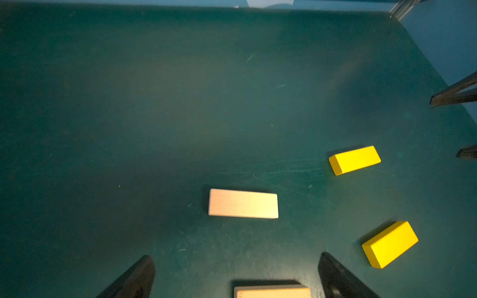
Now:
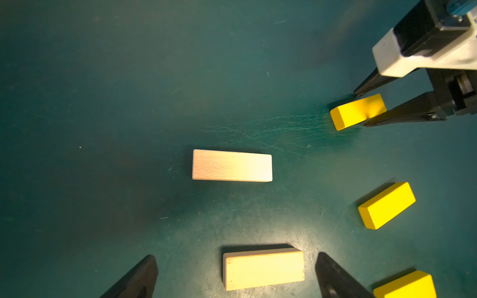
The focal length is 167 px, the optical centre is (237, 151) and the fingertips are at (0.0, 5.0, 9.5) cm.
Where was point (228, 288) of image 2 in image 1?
out of view
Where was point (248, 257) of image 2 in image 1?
[258, 291]
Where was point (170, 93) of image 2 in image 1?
[192, 142]
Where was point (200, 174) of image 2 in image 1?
[216, 210]
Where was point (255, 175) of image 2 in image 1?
[263, 212]
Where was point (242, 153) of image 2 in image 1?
[251, 192]
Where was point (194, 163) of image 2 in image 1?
[211, 201]
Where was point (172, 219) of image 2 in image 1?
[189, 252]
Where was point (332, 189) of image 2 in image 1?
[335, 227]
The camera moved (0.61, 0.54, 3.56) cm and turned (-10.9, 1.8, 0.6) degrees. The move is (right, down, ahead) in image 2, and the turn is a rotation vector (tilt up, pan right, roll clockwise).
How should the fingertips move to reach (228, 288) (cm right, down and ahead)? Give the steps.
Match in image 1: out of view, so can't triangulate
Depth by eye ~ 15.7 cm
Right of the camera ~ -0.8 cm
Down from the camera ~ 12.1 cm
From the fingertips = (right, down, depth) - fingertips = (-0.8, 12.1, 15.7) - (0.0, 5.0, 9.5) = (-0.8, 7.1, 6.2) cm
Would closing now pinch that exact spot? no
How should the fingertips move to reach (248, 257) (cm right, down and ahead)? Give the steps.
Match in image 1: (258, 291)
Lens distortion: small, but non-square pixels can throw off triangulation
Depth by eye ~ 16.7 cm
Right of the camera ~ 1.2 cm
Down from the camera ~ 10.0 cm
From the fingertips = (right, down, depth) - fingertips = (1.2, 10.0, 16.7) - (0.0, 5.0, 9.5) = (1.2, 5.0, 7.2) cm
Would closing now pinch that exact spot? no
